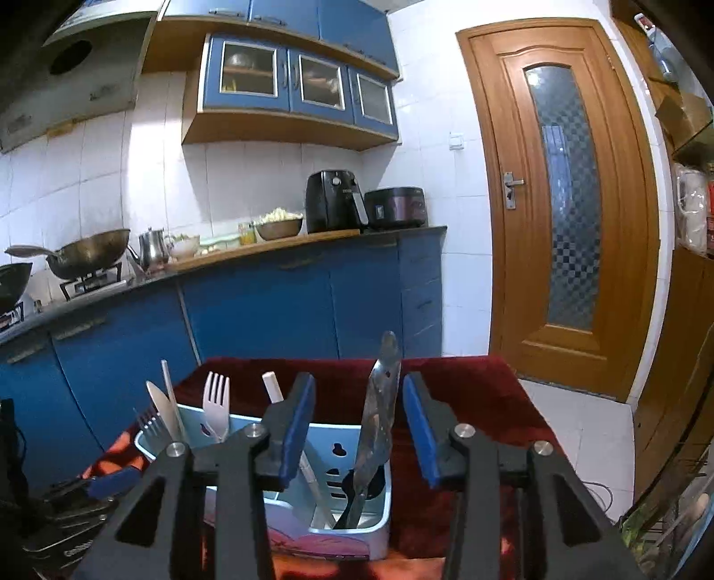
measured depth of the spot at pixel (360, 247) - 96.9 centimeters
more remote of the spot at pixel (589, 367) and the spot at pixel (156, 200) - the spot at pixel (589, 367)
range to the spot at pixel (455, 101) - 104.4 centimeters
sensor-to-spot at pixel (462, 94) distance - 100.4 centimeters
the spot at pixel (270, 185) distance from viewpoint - 118.1 centimeters
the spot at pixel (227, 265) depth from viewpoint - 63.5 centimeters
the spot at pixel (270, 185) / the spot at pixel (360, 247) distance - 61.0 centimeters
